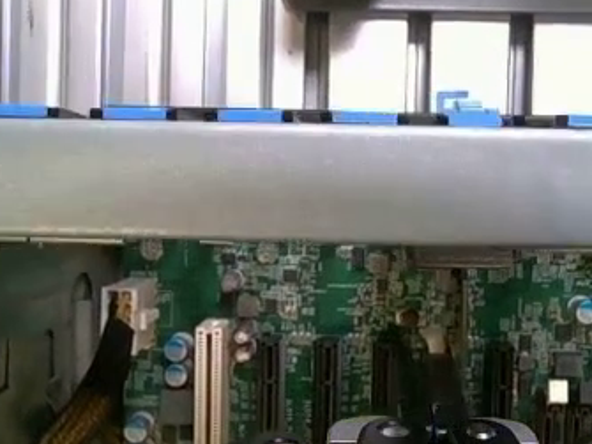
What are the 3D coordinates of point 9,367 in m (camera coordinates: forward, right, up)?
(0.201, -0.078, -0.040)

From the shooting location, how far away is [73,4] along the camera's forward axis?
0.904ft

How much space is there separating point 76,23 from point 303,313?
0.142m

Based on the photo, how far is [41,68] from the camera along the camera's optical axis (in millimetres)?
278

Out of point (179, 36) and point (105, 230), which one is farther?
point (179, 36)

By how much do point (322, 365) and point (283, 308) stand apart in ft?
0.083

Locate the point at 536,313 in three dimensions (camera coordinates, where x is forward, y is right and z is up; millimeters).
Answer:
(245, 87, -33)

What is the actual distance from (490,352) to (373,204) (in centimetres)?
16.4

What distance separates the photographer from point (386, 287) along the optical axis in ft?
0.823

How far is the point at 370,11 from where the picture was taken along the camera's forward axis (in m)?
0.264

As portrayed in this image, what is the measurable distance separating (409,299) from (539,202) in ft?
0.519

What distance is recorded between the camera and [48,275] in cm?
22.2

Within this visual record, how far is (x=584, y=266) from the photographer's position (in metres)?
0.242

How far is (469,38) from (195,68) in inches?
4.19

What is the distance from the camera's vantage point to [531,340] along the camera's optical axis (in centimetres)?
24.6

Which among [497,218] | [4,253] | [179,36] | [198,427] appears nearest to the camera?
[497,218]

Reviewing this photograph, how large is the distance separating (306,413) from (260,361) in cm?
2.6

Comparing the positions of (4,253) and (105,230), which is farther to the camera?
(4,253)

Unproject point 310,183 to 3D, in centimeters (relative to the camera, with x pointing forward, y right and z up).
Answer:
(9.8, 0.2, 0.6)

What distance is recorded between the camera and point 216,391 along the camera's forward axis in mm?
247

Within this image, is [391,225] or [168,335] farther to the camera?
[168,335]

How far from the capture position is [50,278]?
22.2 centimetres

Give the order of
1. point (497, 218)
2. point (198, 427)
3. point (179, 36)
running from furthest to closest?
point (179, 36) > point (198, 427) > point (497, 218)
